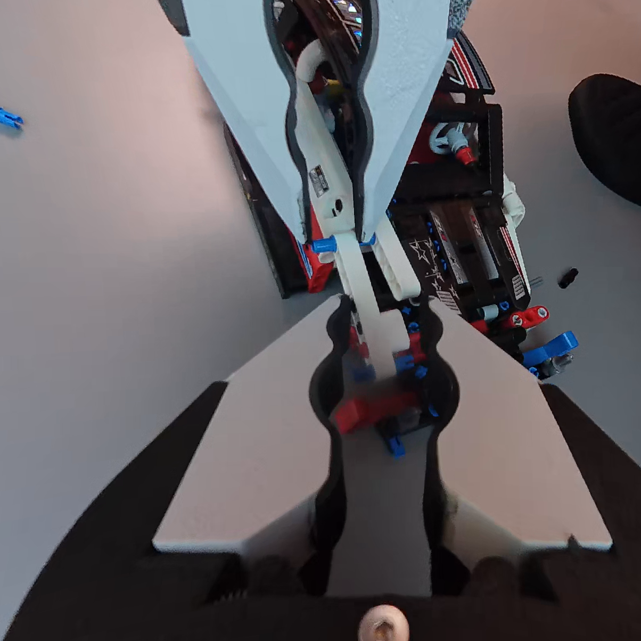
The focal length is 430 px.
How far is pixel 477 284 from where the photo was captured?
160mm

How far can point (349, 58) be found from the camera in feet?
0.53

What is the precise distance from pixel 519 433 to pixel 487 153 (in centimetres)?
14.1

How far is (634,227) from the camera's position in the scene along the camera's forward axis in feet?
0.89

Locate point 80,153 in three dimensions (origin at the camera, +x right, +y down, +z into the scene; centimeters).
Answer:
(-9.8, -7.0, 20.6)

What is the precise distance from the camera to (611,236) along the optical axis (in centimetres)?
26.2

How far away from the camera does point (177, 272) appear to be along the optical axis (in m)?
0.19

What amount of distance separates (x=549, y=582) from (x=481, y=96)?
0.605ft

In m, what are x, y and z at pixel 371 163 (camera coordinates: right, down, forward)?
(0.017, -0.047, 0.130)

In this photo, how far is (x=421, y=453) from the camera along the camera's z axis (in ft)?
0.56

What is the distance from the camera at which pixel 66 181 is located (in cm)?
19.8

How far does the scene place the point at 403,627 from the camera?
0.05 metres

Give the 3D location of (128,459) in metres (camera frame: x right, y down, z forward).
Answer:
(-0.062, 0.047, 0.154)

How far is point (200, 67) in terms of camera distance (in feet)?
0.39
